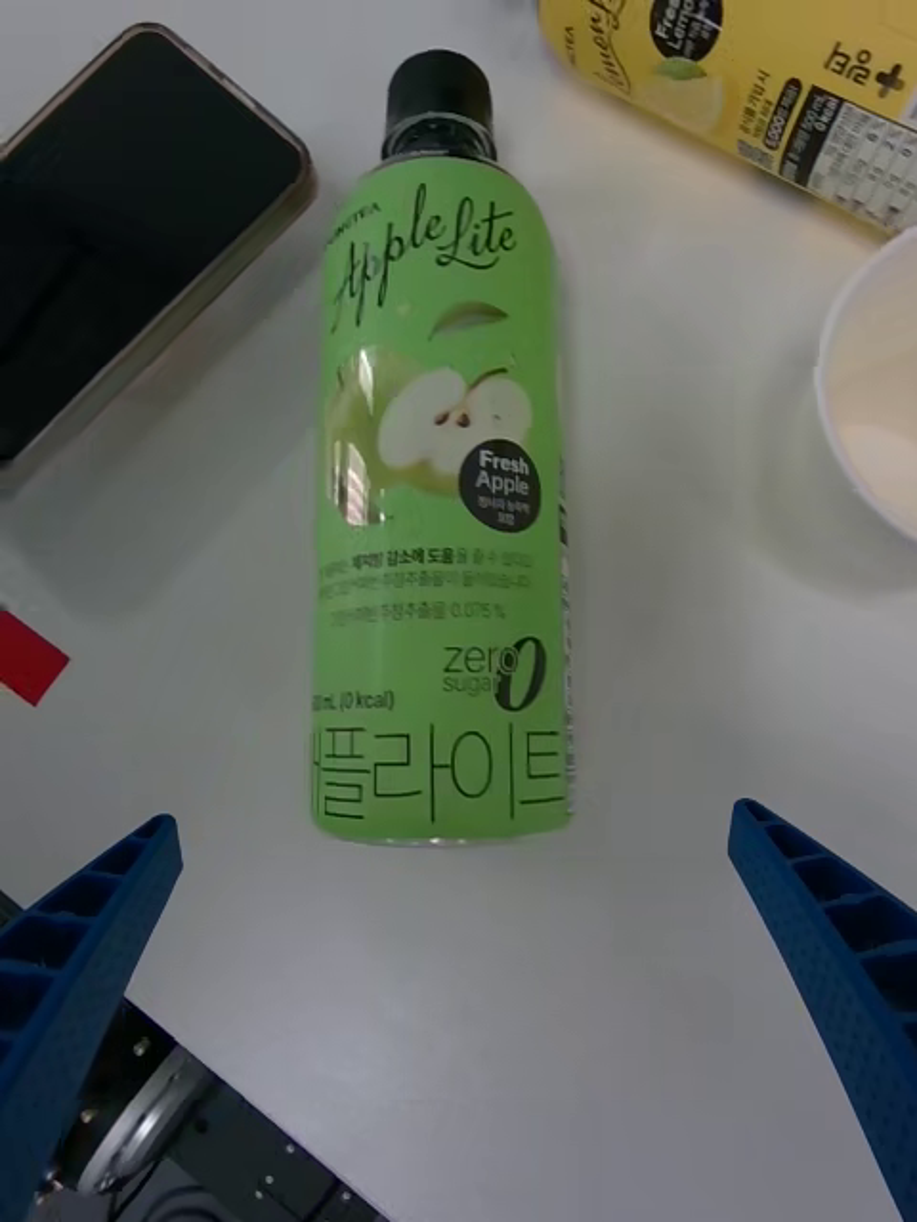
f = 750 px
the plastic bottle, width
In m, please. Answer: Roughly 0.058 m.
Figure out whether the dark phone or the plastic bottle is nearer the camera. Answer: The plastic bottle.
